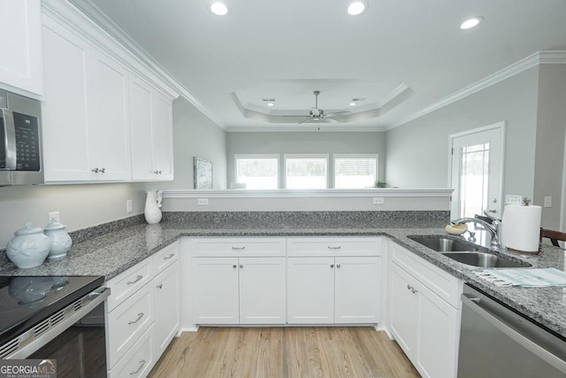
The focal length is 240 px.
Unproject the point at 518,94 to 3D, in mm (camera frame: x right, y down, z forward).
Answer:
(2718, -1091, 2768)

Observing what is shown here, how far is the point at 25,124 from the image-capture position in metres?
1.02

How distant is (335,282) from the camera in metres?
2.12

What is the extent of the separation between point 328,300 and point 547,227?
8.64ft

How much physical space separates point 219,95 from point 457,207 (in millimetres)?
4081

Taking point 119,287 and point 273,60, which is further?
point 273,60

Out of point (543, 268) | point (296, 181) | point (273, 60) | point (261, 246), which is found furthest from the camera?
point (296, 181)

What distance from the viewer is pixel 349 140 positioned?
6.38 metres

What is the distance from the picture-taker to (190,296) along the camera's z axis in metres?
2.13

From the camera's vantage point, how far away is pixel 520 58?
2.62 m

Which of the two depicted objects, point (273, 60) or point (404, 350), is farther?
point (273, 60)

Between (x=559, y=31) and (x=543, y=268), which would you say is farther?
(x=559, y=31)

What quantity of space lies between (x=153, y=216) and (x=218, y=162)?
3266 mm

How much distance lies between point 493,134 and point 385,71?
166 centimetres

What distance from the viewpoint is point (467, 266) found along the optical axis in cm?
128

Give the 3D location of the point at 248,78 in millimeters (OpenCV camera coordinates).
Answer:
(-435, -1412, 3066)

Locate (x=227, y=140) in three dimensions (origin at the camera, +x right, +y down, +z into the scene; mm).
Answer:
(-1459, -1284, 6336)

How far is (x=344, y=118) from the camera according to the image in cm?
571

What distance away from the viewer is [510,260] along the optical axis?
4.66ft

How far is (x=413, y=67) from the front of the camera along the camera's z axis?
2818mm

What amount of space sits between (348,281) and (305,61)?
7.45 feet

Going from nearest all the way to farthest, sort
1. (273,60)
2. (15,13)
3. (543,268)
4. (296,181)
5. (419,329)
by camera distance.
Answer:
(15,13) < (543,268) < (419,329) < (273,60) < (296,181)

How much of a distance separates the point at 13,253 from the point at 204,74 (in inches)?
97.1
